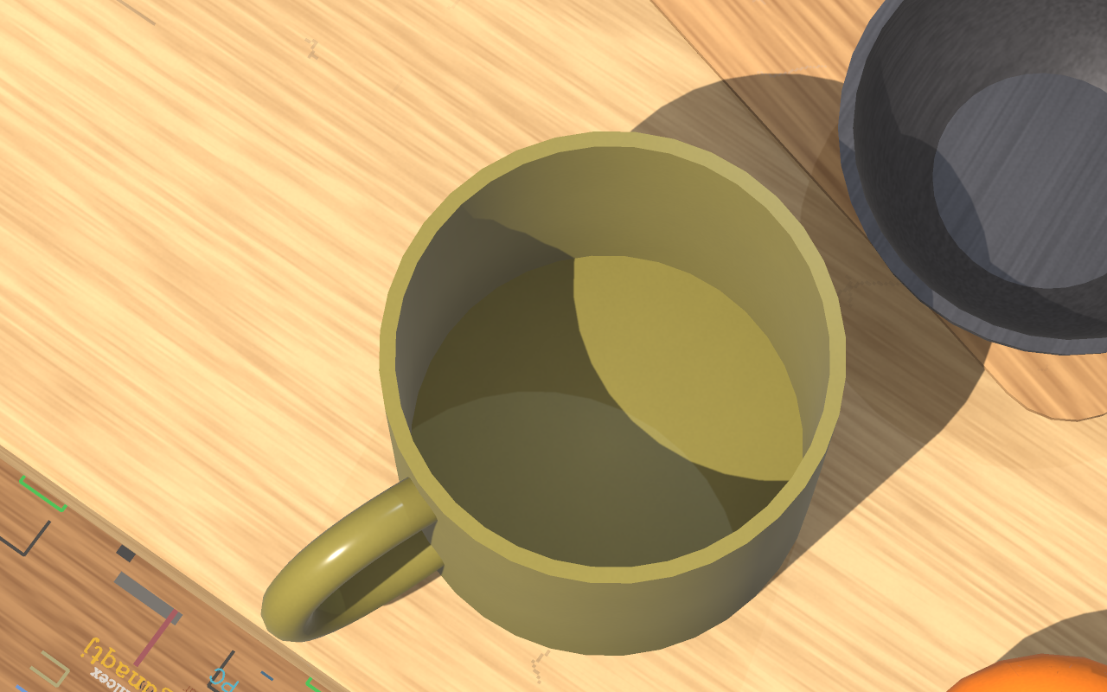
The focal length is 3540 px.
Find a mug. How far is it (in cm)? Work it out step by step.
Position in the image: (591, 402)
Edges: (379, 348), (803, 522)
Apparent span = sqrt((803 - 379)**2 + (522 - 348)**2) = 458 px
True span ~ 9.1 cm
Distance from the camera = focal length * true span / apparent span = 3540 * 9.1 / 458 = 70.3 cm
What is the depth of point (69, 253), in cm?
74.2
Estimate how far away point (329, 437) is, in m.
0.73
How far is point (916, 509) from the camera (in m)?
0.73
